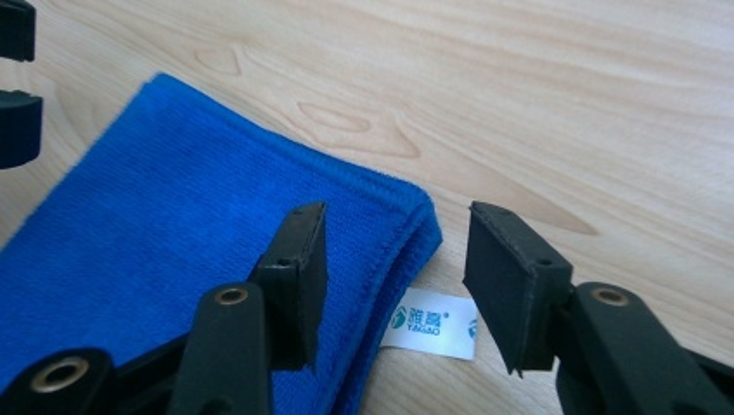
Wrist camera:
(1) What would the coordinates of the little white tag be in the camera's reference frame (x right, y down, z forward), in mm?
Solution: (23, 41, 129)
